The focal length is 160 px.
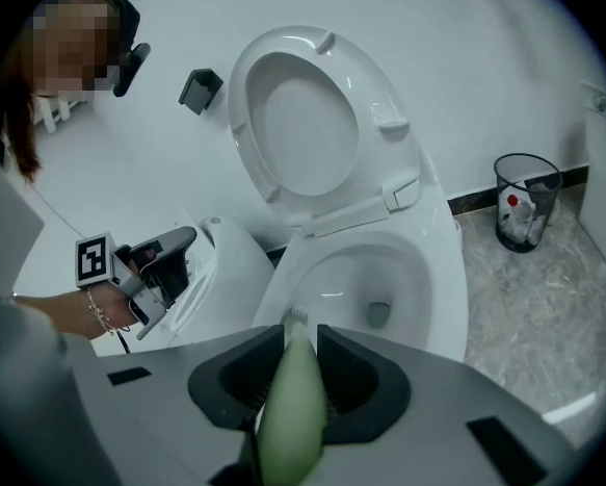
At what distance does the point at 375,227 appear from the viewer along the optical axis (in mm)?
284

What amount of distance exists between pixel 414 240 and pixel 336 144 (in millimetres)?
240

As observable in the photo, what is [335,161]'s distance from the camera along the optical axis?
317 millimetres

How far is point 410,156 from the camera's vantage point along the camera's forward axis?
0.686 ft

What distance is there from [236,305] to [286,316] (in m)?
0.473

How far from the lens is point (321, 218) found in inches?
13.81

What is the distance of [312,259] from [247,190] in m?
0.696

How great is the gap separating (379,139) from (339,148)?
0.320ft

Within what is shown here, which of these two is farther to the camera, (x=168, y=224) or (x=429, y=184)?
(x=168, y=224)

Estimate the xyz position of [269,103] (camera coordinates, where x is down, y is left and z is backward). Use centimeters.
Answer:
(-32.3, 7.5, -29.2)

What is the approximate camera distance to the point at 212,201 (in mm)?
1023

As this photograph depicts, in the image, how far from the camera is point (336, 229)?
0.341m

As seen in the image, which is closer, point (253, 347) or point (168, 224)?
point (253, 347)

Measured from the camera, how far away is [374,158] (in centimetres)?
23.6

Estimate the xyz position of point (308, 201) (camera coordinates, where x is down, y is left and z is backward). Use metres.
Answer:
(-0.093, -0.012, -0.344)

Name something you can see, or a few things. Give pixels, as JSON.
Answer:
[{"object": "small black box", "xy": [201, 88]}, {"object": "wire mesh wastebasket", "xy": [528, 200]}, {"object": "grey marbled floor", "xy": [559, 296]}, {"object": "toilet brush", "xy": [290, 420]}]

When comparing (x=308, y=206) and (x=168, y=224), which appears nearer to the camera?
(x=308, y=206)

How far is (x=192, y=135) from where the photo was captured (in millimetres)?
662
